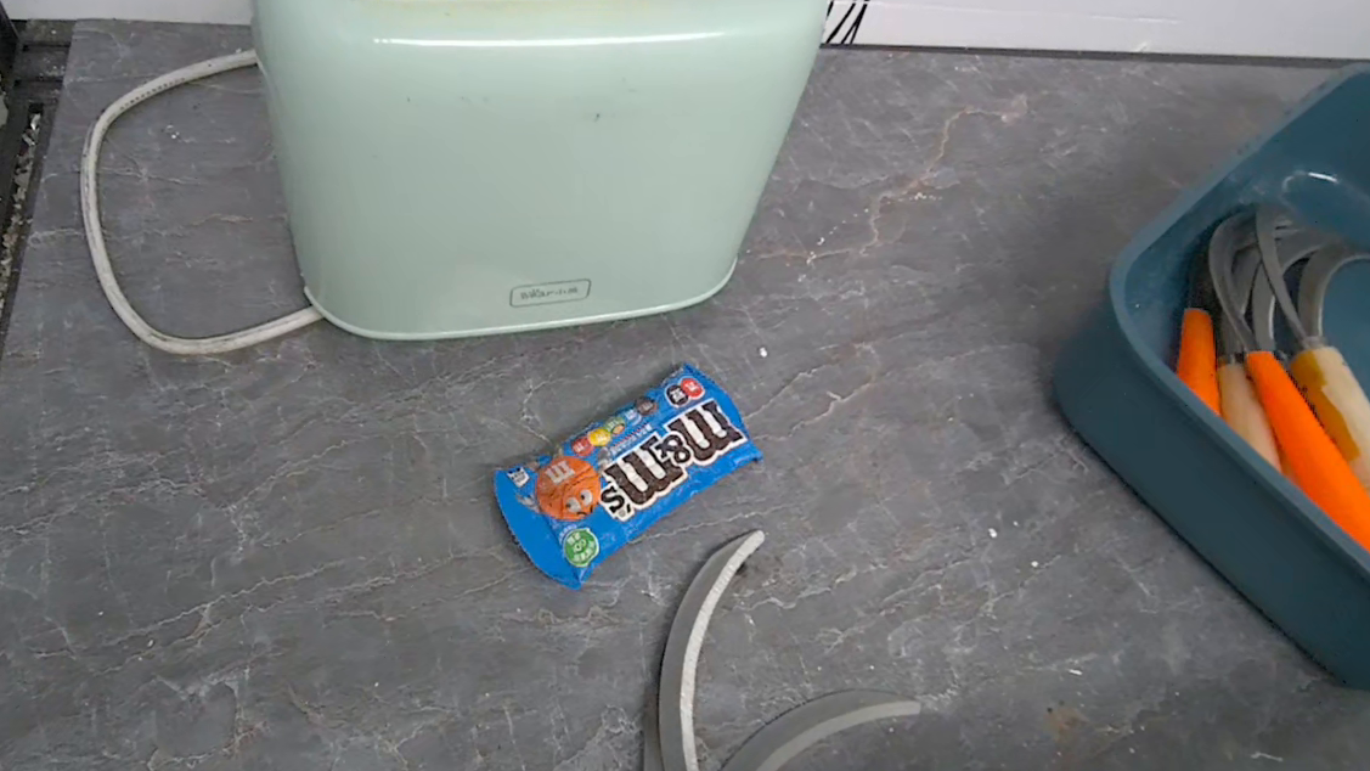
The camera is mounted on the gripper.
If the orange-handled sickle at pixel (1315, 462) and the candy pack at pixel (666, 448) were packed in a box in reverse order from how the photo shows them, which side would the orange-handled sickle at pixel (1315, 462) be on, right or left?
[a] right
[b] left
-> b
With x counting up from the image's left edge, would assigning the orange-handled sickle at pixel (1315, 462)'s x to the candy pack at pixel (666, 448) by mistake give an x that is too small or too large?
[a] too small
[b] too large
-> b
